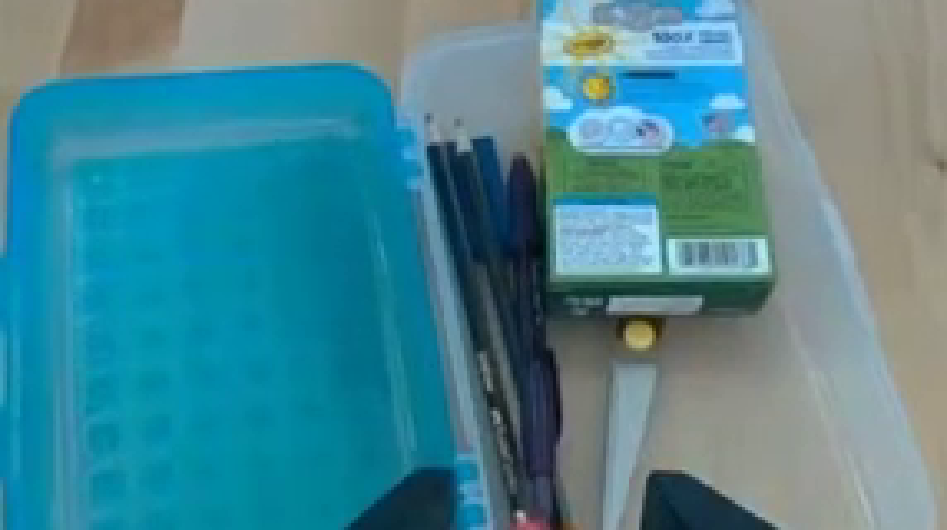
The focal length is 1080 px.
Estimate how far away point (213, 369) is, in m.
0.367
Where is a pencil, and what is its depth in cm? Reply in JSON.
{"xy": [498, 382], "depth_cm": 35.9}
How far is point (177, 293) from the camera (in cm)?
37.8
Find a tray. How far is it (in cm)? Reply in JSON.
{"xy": [862, 452], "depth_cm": 35.3}
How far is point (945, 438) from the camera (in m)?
0.356
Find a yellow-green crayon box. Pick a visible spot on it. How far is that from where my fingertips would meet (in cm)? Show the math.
Where the fingertips would meet: pixel (552, 529), depth ~ 11.0 cm
Yellow-green crayon box: pixel (647, 157), depth ~ 35.8 cm
Forward = object depth - fingertip depth = 35.8 - 11.0 = 24.8 cm
Right of the fingertips ~ 5.5 cm
Down from the fingertips ~ -8.1 cm
Straight-line distance = sqrt(forward**2 + right**2 + down**2) = sqrt(24.8**2 + 5.5**2 + (-8.1)**2) = 26.7 cm
